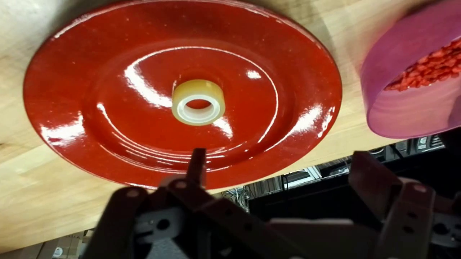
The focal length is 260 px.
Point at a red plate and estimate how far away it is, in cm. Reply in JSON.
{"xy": [141, 46], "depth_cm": 18.1}
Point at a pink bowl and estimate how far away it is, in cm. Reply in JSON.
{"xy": [415, 112], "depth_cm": 24.1}
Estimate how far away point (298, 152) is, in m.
0.293
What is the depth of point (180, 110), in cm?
22.8
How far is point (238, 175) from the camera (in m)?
0.331
